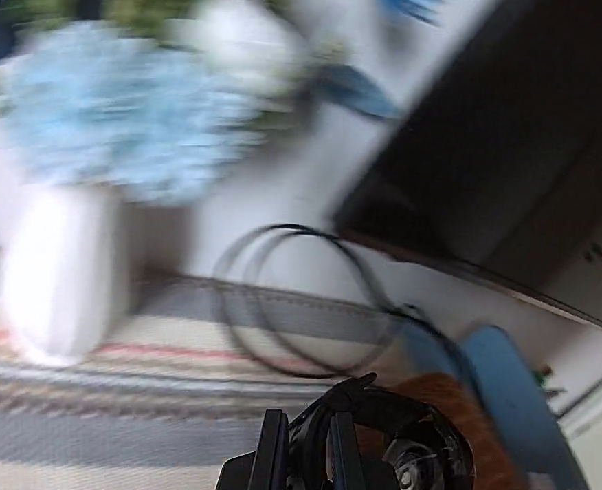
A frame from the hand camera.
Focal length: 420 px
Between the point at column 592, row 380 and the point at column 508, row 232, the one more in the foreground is the point at column 508, row 232.
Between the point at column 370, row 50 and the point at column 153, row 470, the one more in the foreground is the point at column 153, row 470.
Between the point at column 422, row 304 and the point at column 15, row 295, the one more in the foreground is the point at column 15, row 295.
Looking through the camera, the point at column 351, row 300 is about 49.4cm away.
